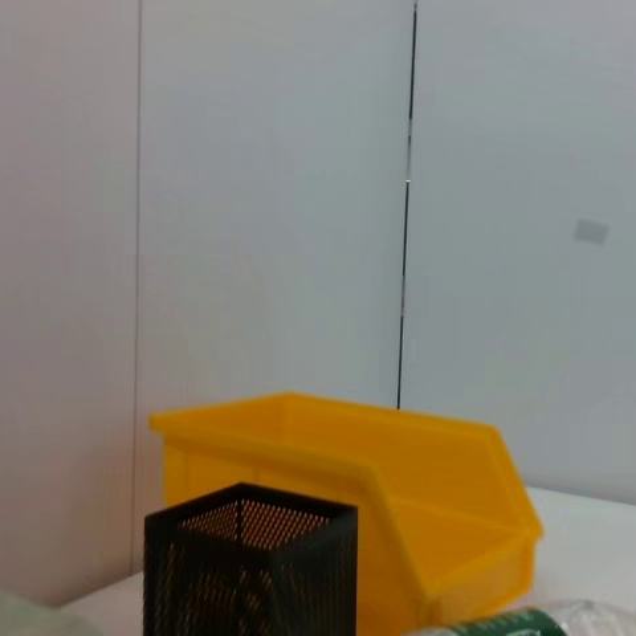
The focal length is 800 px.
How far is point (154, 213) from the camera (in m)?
0.59
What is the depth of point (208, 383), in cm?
64.5
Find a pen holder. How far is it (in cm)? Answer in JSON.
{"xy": [251, 555], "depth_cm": 32.4}
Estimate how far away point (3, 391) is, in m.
0.49
